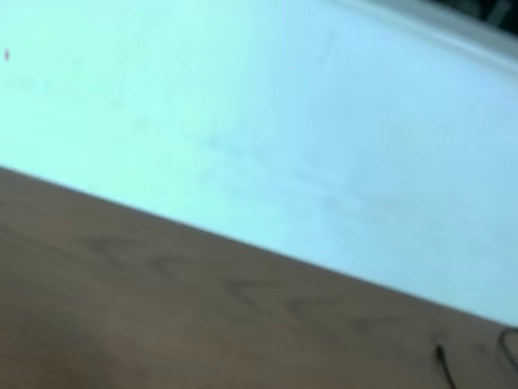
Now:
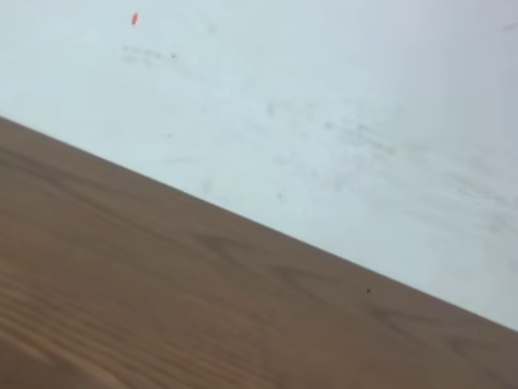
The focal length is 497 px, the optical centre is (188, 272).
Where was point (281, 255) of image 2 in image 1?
[159, 244]
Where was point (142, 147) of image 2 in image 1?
[35, 157]
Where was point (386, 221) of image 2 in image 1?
[245, 205]
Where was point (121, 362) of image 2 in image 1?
[22, 381]
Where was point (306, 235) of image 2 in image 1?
[184, 218]
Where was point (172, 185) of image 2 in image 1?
[67, 185]
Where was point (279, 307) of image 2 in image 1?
[150, 301]
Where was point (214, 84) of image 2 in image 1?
[87, 106]
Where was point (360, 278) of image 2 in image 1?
[226, 253]
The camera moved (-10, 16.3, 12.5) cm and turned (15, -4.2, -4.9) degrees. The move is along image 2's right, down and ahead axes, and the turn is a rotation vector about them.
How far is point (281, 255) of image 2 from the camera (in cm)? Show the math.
Match in image 1: (159, 244)
Lens distortion: small
With the camera's turn undone = (159, 244) rotated by (-15, 4.2, 4.9) degrees = (192, 375)
Shift in y = 375 - 255 = 120 px
Pixels from centre = 375 - 272 = 103 px
Depth = (focal length · move down - pixels from centre · move ahead) / shift = (497 · 16.3 - 103 · 12.5) / 120 = (8101.1 - 1287.5) / 120 = 6813.6 / 120 = 56.8 cm
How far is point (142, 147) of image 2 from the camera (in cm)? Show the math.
Match in image 1: (35, 157)
Lens distortion: small
With the camera's turn undone = (35, 157) rotated by (-15, 4.2, 4.9) degrees = (82, 279)
Shift in y = 279 - 147 = 132 px
Pixels from centre = 279 - 272 = 7 px
Depth = (focal length · move down - pixels from centre · move ahead) / shift = (497 · 16.3 - 7 · 12.5) / 132 = (8101.1 - 87.5) / 132 = 8013.6 / 132 = 60.7 cm
